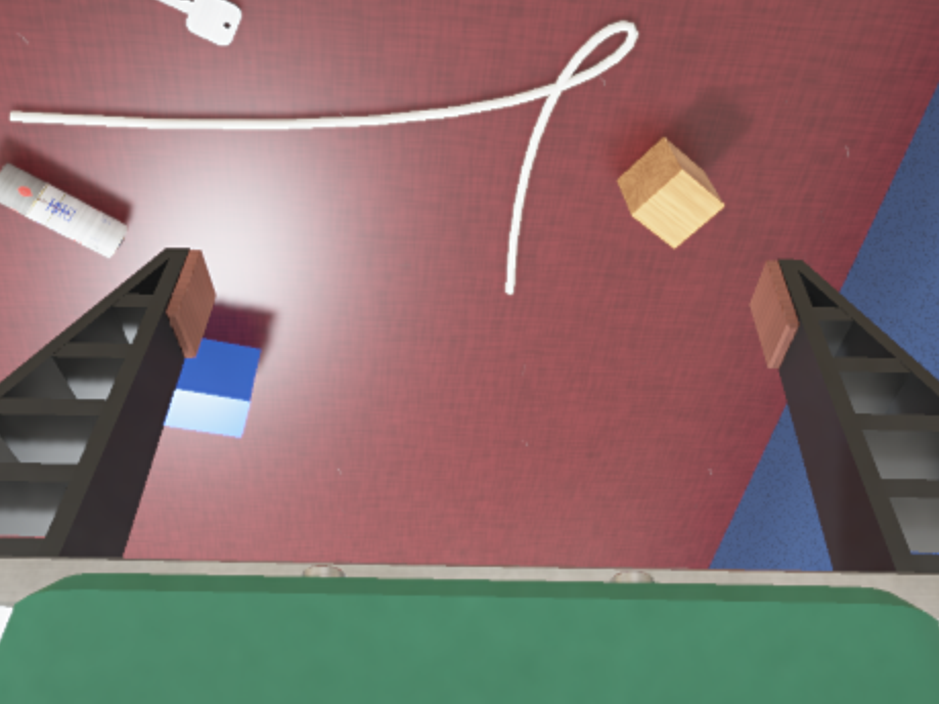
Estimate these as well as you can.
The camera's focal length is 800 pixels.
which way to nudge the arm for the block at <215, 389>, left or right
Tell me briefly. My answer: left.
Give me the side offset to the cube at <669, 193>, measured from the fingertips. Tell me briefly. From here, 10.0 cm right.
Which of the battery and the key is closer to the fingertips of the robot arm? Answer in a sentence. That's the key.
